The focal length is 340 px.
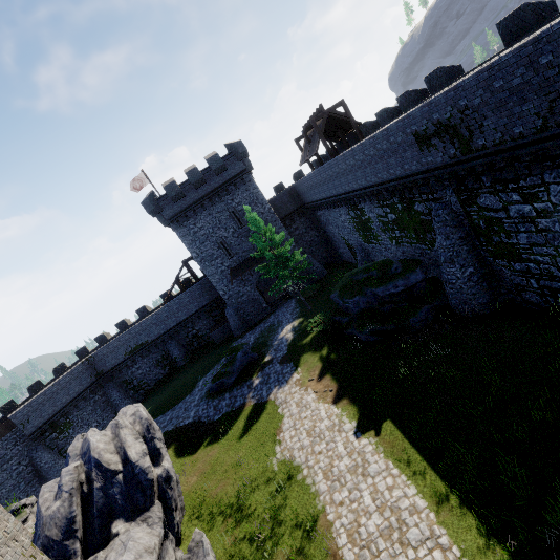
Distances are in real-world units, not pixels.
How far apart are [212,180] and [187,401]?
21.1 meters

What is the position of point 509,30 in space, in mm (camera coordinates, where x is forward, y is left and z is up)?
(12508, -8842, 9617)

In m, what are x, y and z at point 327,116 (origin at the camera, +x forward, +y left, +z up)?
(25.33, -3.66, 12.50)

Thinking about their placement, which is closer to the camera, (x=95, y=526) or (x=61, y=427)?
(x=95, y=526)

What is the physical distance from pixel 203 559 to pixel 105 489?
4.28 meters

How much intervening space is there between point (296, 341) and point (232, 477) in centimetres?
1140

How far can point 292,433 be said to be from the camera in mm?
17083

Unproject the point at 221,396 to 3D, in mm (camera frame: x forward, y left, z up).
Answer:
(24979, 4257, -8568)

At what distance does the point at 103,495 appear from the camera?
12.3 m

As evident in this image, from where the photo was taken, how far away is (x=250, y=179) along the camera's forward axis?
1390 inches

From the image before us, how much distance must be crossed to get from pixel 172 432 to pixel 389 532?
54.6 ft

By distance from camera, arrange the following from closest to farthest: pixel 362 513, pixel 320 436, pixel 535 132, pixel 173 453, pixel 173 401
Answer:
1. pixel 535 132
2. pixel 362 513
3. pixel 320 436
4. pixel 173 453
5. pixel 173 401

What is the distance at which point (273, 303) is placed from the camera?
38.3 metres

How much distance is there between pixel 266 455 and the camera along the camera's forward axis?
16525 millimetres

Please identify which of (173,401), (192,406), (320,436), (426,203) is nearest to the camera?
(320,436)

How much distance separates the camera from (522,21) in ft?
39.1

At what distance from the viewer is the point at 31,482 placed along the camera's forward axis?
108 ft

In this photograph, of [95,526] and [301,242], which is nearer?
[95,526]

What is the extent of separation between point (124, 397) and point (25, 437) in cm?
906

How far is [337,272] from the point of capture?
3583 cm

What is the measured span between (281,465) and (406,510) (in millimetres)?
6386

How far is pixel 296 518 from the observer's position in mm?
12578

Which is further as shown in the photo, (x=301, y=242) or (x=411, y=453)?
(x=301, y=242)
